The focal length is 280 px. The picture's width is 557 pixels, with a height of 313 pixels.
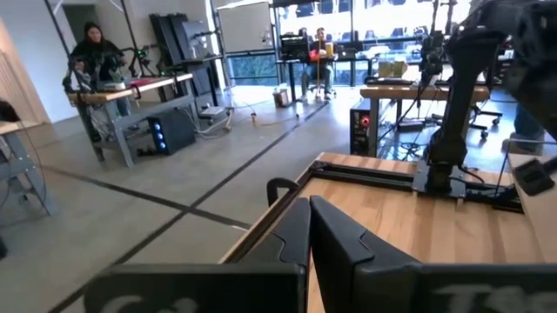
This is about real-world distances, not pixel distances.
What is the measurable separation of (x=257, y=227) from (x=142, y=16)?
437.1 cm

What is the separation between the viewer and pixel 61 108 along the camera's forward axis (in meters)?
5.081

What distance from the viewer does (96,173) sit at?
3209mm

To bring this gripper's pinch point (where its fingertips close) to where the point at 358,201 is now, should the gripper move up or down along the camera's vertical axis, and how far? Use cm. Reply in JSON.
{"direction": "down", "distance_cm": 9.6}

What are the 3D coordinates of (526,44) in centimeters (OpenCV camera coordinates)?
(27.3, -12.8, 31.2)

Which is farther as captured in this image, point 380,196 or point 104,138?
point 104,138

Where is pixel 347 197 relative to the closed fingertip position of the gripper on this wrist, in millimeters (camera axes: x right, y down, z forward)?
(177, 89, 688)

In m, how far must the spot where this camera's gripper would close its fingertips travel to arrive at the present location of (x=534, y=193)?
0.422

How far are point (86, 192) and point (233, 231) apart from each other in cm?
180.7

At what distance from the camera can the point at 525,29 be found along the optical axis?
320 millimetres

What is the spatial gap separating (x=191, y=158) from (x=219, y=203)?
1130 mm

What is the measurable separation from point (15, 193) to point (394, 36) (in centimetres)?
495.0

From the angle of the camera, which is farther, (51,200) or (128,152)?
(128,152)

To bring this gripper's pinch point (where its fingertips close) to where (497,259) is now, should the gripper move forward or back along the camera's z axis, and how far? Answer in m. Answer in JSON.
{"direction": "forward", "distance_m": 0.441}

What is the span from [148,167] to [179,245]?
5.277 feet

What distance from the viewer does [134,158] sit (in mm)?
3476

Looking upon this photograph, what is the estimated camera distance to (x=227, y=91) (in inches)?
216.30

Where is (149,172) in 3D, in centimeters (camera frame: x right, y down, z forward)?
(-145.3, 14.3, 309.3)

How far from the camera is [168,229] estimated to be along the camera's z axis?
2113 mm

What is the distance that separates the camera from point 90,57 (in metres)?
3.142

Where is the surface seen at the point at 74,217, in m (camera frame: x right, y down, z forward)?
(-1.768, 0.498, 2.386)

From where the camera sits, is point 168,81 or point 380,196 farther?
point 168,81

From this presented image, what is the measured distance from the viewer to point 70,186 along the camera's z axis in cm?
296.9

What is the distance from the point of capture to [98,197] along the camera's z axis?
104.98 inches

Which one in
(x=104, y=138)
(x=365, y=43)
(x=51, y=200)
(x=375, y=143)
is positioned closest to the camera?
(x=375, y=143)

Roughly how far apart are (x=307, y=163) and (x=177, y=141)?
173.0 cm

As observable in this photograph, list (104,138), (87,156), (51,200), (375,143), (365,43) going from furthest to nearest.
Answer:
(365,43)
(87,156)
(104,138)
(51,200)
(375,143)
